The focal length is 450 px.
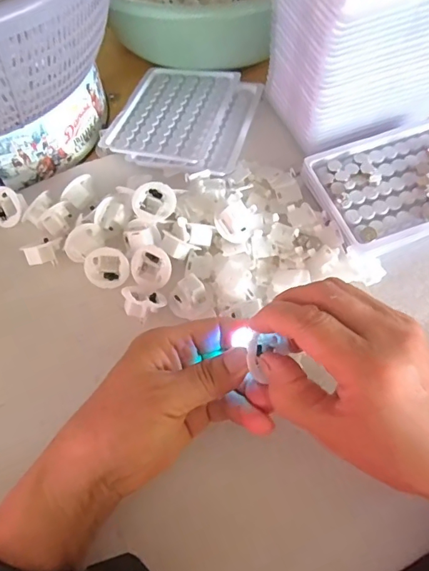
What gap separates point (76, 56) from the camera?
31.8cm

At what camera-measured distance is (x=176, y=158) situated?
388mm

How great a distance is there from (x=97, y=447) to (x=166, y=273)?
14.0 centimetres

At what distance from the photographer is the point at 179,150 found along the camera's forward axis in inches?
15.38

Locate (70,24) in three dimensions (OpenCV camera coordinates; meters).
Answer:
(-0.095, -0.171, 0.298)

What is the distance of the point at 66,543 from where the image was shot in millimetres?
228

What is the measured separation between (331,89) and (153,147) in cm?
15.4

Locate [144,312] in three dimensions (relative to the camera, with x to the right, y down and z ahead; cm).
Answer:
(-5.0, 1.9, 32.0)

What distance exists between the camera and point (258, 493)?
0.311m

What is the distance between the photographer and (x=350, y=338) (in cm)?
20.7

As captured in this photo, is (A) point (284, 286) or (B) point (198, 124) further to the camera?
(B) point (198, 124)

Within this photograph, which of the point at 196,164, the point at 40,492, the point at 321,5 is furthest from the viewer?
the point at 196,164

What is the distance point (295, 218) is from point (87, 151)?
205 millimetres

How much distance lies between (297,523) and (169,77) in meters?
0.414

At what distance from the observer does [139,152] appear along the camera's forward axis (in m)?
0.394

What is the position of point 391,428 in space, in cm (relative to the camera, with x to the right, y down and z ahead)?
(7.9, 6.4, 20.2)

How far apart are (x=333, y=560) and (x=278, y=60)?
38.0 centimetres

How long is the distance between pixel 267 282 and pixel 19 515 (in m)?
0.211

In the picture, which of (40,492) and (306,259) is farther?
(306,259)

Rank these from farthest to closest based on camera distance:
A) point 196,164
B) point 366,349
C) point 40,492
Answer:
point 196,164 → point 40,492 → point 366,349

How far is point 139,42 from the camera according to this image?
0.453 m

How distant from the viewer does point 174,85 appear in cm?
44.7

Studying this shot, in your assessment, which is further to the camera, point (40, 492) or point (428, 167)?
point (428, 167)
